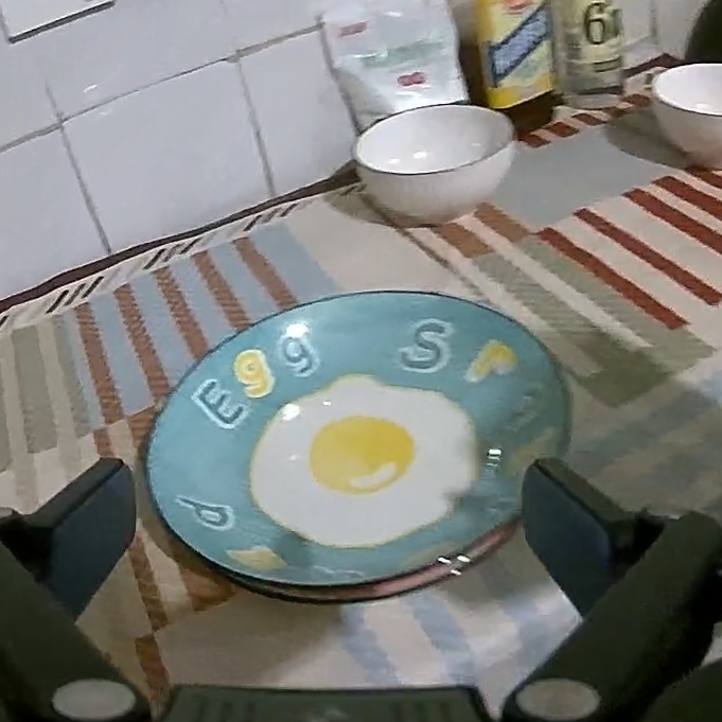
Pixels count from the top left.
The large white bowl at column 432, row 141 has a width of 11.3 centimetres.
The distance between the lens and the striped cloth at column 691, row 299 is 45.4 centimetres.
The real-world distance between the striped cloth at column 691, row 299 and the large white bowl at column 432, row 141 is approximately 25.2 centimetres.
